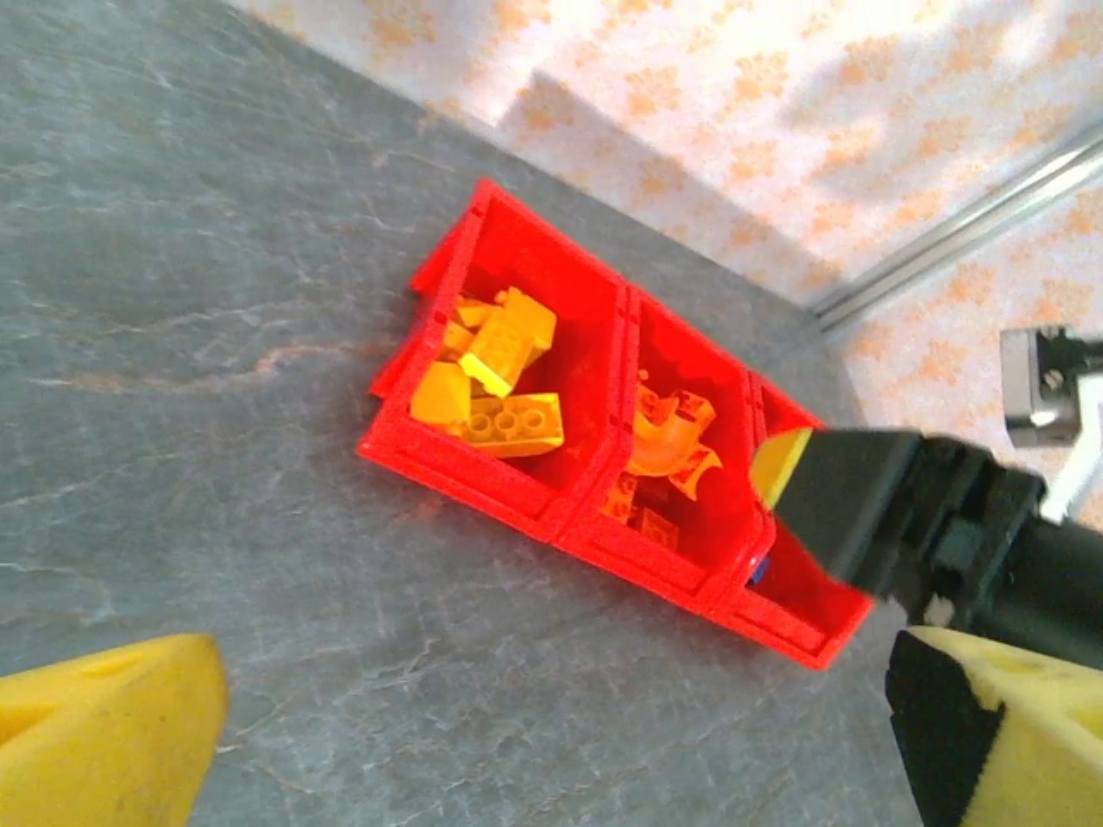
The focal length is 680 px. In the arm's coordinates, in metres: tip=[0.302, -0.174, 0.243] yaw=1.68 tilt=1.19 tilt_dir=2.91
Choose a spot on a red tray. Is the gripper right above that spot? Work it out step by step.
Red tray: pixel (466, 488)
Spot straight below the gripper: (152, 803)
Gap right in the image ≈ 0.099 m
Gap up in the image ≈ 0.147 m
Image right, in the arm's axes = (cos(yaw), sin(yaw)) = (cos(1.68), sin(1.68)) = (-0.109, 0.994)
Image up, in the arm's axes = (-sin(yaw), cos(yaw)) = (-0.994, -0.109)
Move = gap right · image right + gap up · image up = 0.099 · (-0.109, 0.994) + 0.147 · (-0.994, -0.109) = (-0.157, 0.082) m
Target = tip + move = (0.302, -0.174) + (-0.157, 0.082) = (0.145, -0.092) m
Distance to move = √((-0.157)² + 0.082²) = 0.177 m
Lined up (within 0.02 m)? 0.177 ≥ 0.02, so no
